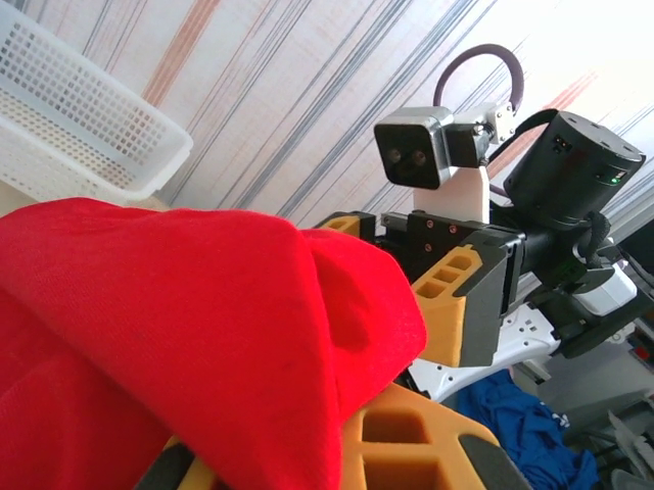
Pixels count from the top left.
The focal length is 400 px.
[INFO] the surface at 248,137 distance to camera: 691 mm
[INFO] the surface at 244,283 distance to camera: 72 mm
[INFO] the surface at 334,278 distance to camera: 78 mm
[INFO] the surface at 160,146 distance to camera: 667 mm
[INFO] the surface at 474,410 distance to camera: 806 mm
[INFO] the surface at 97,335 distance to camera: 69 mm
